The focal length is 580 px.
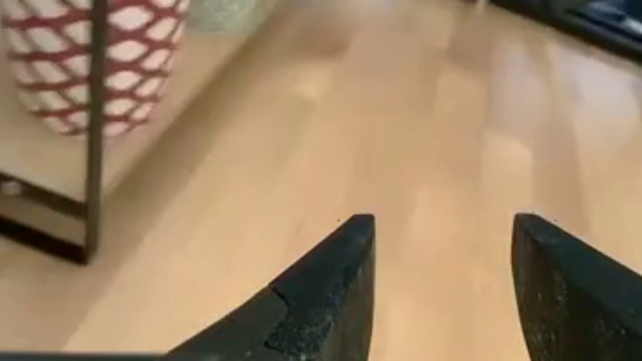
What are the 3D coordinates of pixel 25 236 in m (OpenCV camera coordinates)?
(-0.149, 0.028, 0.315)

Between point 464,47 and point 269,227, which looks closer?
point 269,227

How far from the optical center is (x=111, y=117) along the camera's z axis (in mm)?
298

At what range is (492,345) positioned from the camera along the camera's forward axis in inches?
13.42

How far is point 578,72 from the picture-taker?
657 mm

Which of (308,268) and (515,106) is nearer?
(308,268)

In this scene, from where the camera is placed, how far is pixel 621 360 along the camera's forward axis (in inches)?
2.51

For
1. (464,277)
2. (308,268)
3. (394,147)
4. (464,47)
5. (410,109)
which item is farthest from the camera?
(464,47)

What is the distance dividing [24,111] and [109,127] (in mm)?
47

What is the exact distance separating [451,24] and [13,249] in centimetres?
50.6

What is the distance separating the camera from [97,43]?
22.3cm

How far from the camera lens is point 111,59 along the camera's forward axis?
0.267 metres

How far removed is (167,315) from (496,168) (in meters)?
0.285

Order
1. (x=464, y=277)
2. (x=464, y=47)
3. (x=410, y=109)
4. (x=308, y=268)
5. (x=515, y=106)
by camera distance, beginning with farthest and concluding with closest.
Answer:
(x=464, y=47), (x=515, y=106), (x=410, y=109), (x=464, y=277), (x=308, y=268)

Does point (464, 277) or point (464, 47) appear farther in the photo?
point (464, 47)

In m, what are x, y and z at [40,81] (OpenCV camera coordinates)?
(-0.128, -0.046, 0.279)

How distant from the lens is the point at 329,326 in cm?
6.7

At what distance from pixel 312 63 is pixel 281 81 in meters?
0.047

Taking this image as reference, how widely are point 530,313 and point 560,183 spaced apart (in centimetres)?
42.3

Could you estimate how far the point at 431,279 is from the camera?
36.6cm

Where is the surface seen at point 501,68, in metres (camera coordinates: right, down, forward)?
(0.196, -0.121, 0.603)

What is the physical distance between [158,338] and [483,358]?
0.178 meters

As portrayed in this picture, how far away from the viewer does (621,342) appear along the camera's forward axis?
0.064m
